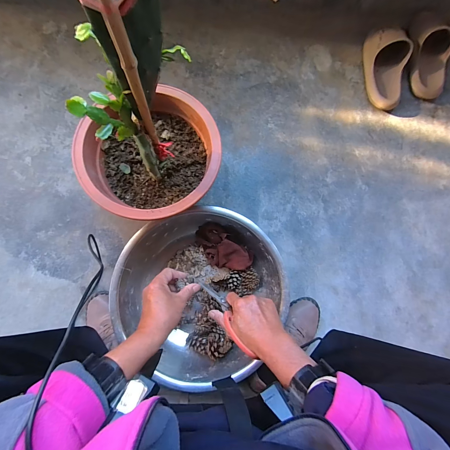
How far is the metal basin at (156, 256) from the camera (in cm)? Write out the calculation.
Opposite edges: (198, 205), (198, 393)
Actual size parallel to the image plane ≈ 45.1 cm
Size in pixels = 393 − 205 = 188 px
Focal length ≈ 240 px
Depth = focal length × actual size / size in pixels = 240 × 45.1 / 188 = 57.6 cm
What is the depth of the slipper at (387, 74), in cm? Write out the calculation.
Opposite edges: (397, 28), (376, 108)
Actual size parallel to the image plane ≈ 24.2 cm
Size in pixels = √((397 − 376)² + (108 − 28)²) = 83 px
Depth = focal length × actual size / size in pixels = 240 × 24.2 / 83 = 70.0 cm
